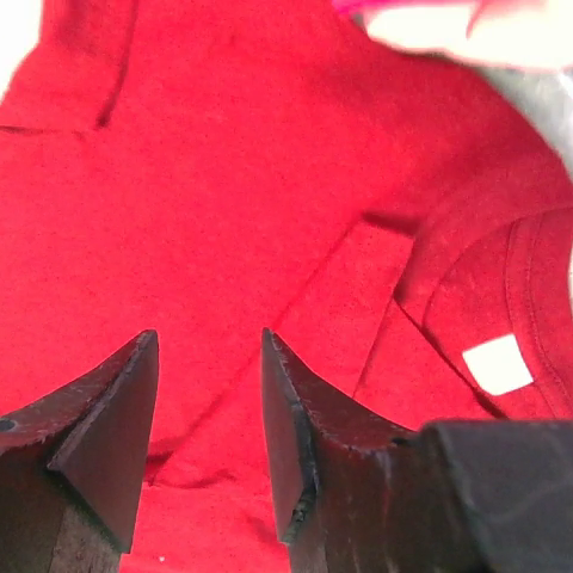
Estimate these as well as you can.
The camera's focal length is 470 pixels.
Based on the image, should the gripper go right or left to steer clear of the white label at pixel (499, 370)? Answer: Left.
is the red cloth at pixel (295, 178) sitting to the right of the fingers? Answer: Yes.
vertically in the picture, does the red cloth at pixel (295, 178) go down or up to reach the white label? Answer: Down.
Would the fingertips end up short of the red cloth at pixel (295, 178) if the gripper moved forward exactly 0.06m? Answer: Yes.
